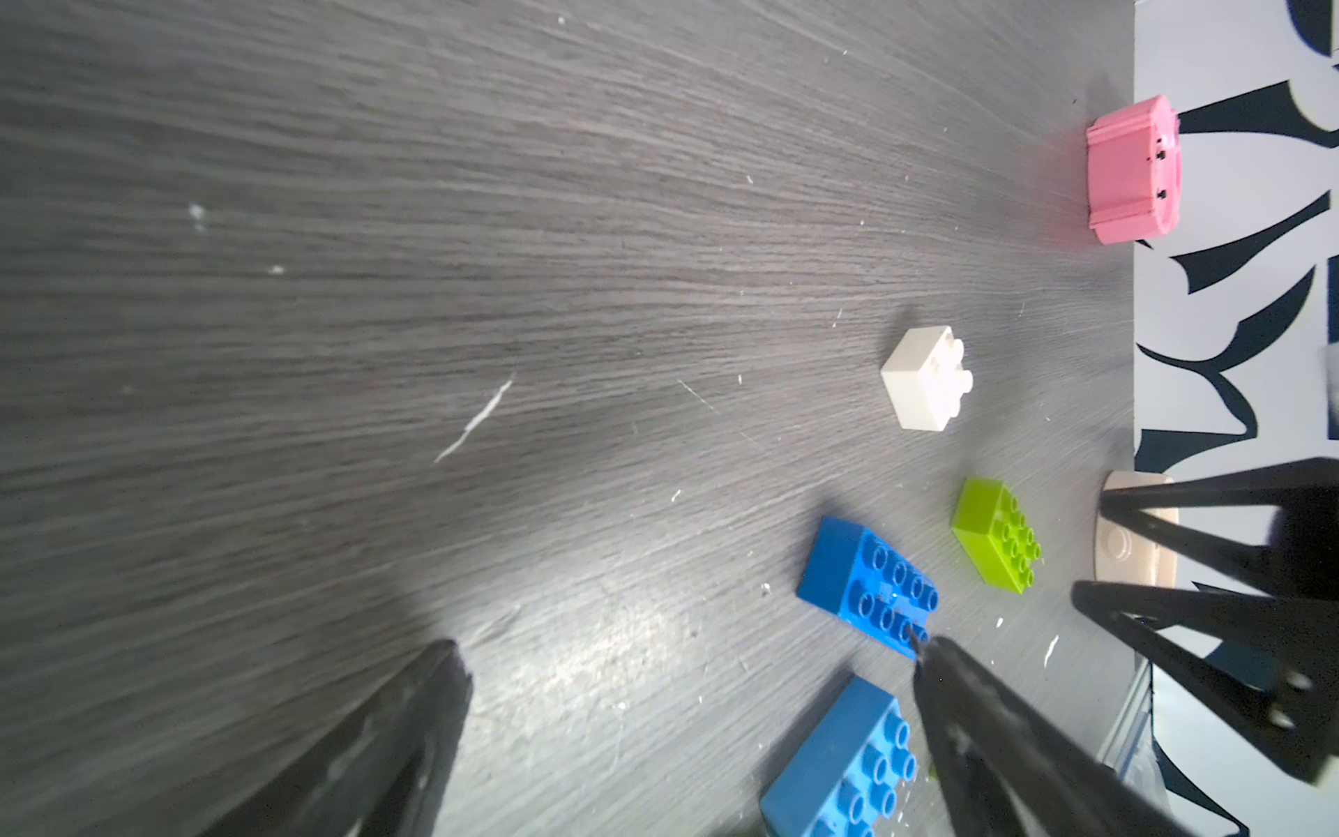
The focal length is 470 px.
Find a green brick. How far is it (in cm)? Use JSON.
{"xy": [997, 538], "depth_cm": 23.6}
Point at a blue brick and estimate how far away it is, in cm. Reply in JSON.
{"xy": [862, 582], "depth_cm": 16.4}
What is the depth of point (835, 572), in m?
0.164
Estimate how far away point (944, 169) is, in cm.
23.5
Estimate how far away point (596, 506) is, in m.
0.124
